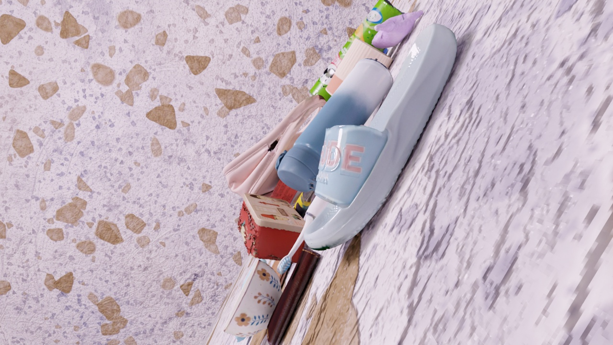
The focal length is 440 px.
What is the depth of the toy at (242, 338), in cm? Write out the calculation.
Opposite edges: (266, 261), (240, 342)
True size parallel to the image plane ≈ 16.4 cm
Size in the image = √((266 - 240)² + (342 - 261)²) = 85 px
Depth = focal length · true size / size in the image = 440 · 16.4 / 85 = 84.9 cm
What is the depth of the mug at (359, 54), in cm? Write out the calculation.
Opposite edges: (365, 42), (331, 95)
True size parallel to the image plane ≈ 11.5 cm
Size in the image = √((365 - 331)² + (95 - 42)²) = 63 px
Depth = focal length · true size / size in the image = 440 · 11.5 / 63 = 80.3 cm
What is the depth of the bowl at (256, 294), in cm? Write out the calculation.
Opposite edges: (271, 266), (239, 337)
True size parallel to the image plane ≈ 11.3 cm
Size in the image = √((271 - 239)² + (337 - 266)²) = 78 px
Depth = focal length · true size / size in the image = 440 · 11.3 / 78 = 63.7 cm
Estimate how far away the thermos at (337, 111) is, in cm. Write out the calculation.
Opposite edges: (381, 62), (285, 185)
True size parallel to the image plane ≈ 21.8 cm
Size in the image = √((381 - 285)² + (185 - 62)²) = 156 px
Depth = focal length · true size / size in the image = 440 · 21.8 / 156 = 61.5 cm
